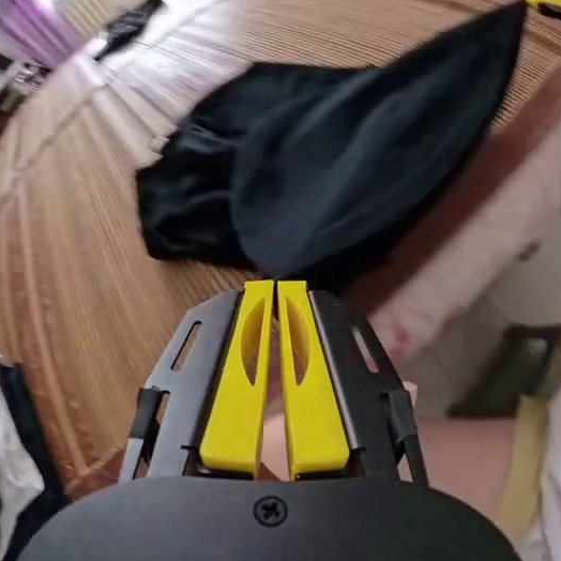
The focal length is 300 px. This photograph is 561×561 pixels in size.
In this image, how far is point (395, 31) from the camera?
53.1cm

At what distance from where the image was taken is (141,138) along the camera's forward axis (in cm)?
65.9

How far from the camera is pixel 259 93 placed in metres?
0.570

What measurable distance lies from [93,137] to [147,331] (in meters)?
0.706

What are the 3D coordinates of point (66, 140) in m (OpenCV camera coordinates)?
(-0.753, -0.499, 0.835)

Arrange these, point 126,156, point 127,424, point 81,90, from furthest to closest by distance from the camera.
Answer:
point 81,90 > point 126,156 > point 127,424

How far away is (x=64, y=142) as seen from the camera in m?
0.837

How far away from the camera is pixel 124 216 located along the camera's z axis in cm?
57.3

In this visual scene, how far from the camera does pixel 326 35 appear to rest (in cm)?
59.2

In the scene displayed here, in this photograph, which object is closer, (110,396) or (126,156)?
(110,396)

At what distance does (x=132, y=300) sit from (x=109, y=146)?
1.655ft

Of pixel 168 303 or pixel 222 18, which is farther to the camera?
pixel 222 18

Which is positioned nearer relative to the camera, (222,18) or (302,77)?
(302,77)

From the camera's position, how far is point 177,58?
2.539 ft

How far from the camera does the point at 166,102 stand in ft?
2.252

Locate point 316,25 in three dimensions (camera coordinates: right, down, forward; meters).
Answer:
(0.101, -0.667, 0.619)

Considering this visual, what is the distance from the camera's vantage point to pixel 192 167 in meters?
0.527

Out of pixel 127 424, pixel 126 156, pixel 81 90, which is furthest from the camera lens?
pixel 81 90

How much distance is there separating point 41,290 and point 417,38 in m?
1.063

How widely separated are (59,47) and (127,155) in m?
4.717

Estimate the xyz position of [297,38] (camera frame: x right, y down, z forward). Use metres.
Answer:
(0.048, -0.615, 0.620)

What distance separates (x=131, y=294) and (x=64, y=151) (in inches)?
28.81

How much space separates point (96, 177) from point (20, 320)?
1.400 ft
